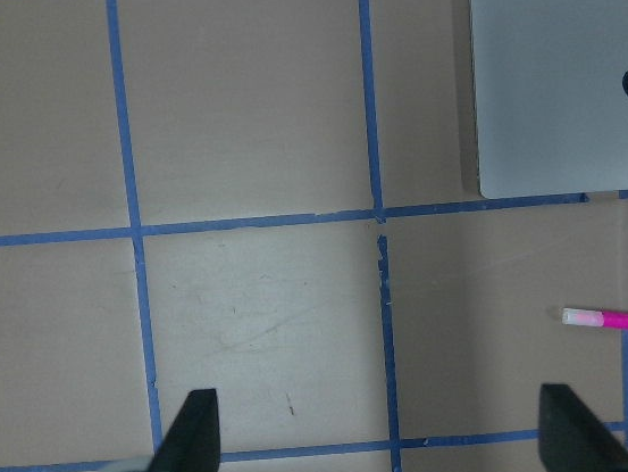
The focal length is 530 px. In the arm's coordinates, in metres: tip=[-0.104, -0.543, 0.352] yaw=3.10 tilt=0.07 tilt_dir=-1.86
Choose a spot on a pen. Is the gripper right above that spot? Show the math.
Pen: at (583, 317)
Spot straight below the gripper: (344, 249)
Error right in the image ≈ 0.235 m
Error up in the image ≈ -0.073 m
Image right, in the arm's axes = (cos(yaw), sin(yaw)) = (cos(3.10), sin(3.10)) = (-0.999, 0.042)
Image up, in the arm's axes = (-sin(yaw), cos(yaw)) = (-0.042, -0.999)
Move = error right * image right + error up * image up = 0.235 * (-0.999, 0.042) + (-0.073) * (-0.042, -0.999) = (-0.232, 0.083) m
Goal = tip + move = (-0.104, -0.543) + (-0.232, 0.083) = (-0.336, -0.460) m
Distance to move = sqrt((-0.232)^2 + 0.083^2) = 0.246 m
Lined up (within 0.02 m)? 0.246 >= 0.02, so no
